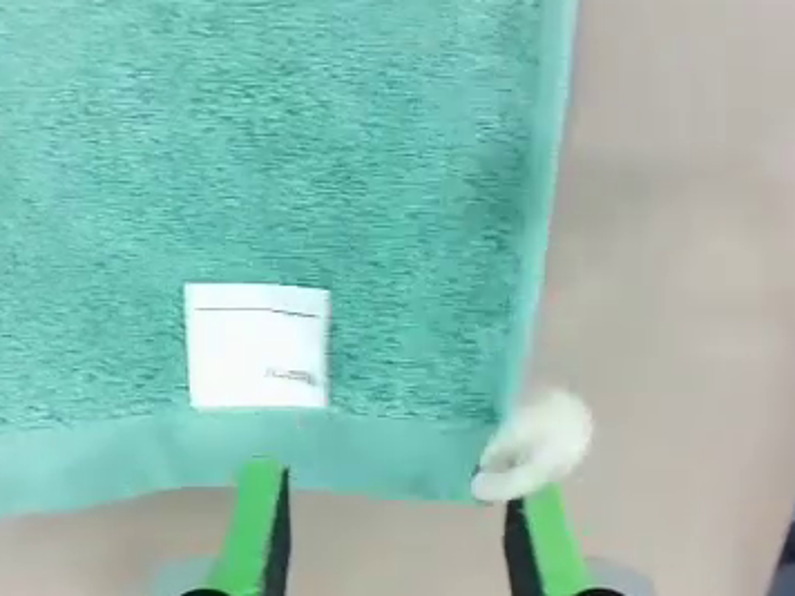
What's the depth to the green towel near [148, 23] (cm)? 16.1 cm or so.
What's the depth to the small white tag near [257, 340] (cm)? 18.4 cm or so.
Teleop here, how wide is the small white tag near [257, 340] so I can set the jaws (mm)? It measures about 32 mm.
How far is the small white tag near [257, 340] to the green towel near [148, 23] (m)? That's roughly 0.075 m.
